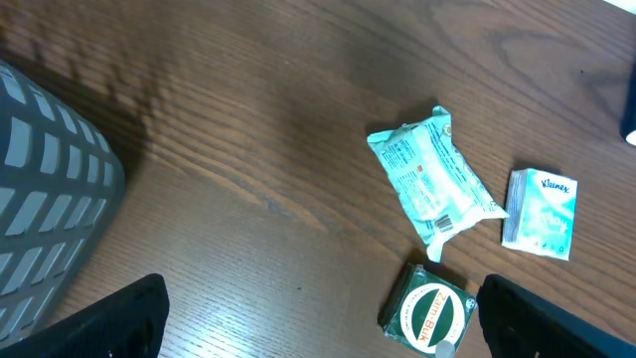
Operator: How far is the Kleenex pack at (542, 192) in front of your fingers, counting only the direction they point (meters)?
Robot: Roughly 0.183m
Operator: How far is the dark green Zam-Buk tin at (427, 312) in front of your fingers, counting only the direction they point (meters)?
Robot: Roughly 0.121m
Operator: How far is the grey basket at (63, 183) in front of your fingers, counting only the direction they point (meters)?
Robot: Roughly 0.089m
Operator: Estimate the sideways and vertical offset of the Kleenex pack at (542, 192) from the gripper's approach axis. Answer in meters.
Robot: Right: 0.199m; down: 0.064m
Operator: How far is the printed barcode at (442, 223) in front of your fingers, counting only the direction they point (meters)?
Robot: Roughly 0.158m
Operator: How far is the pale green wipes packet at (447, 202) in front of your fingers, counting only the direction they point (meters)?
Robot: Roughly 0.165m
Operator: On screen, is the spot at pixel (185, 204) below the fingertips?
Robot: No
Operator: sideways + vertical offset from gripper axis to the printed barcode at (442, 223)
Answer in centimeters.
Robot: Right: 10.4cm; down: 8.1cm
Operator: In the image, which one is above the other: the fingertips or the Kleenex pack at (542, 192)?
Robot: The Kleenex pack at (542, 192)
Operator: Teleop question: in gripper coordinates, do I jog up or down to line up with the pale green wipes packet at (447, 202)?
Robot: Down
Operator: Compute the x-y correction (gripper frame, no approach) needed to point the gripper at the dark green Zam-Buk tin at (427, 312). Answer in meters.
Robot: Right: 0.090m; down: 0.145m
